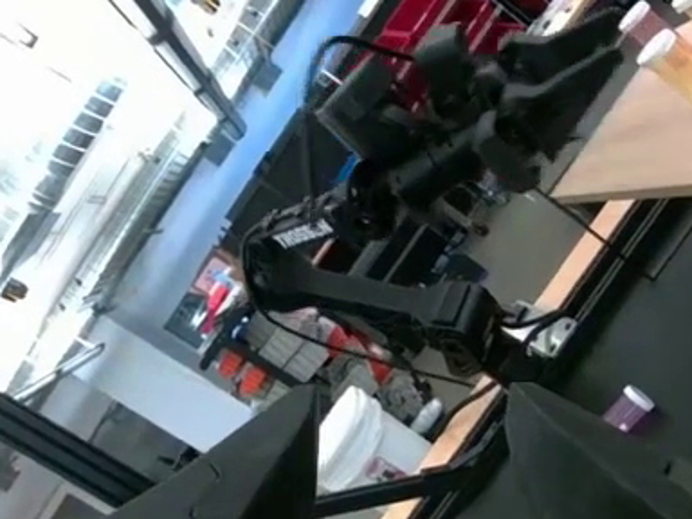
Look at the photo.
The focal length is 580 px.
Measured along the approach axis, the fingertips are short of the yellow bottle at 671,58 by 0.334 metres.
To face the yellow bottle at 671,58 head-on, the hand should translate 0.205 metres to the right and 0.076 metres up.
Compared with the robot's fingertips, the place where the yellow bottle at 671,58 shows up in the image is higher.
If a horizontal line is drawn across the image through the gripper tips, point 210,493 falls below it.
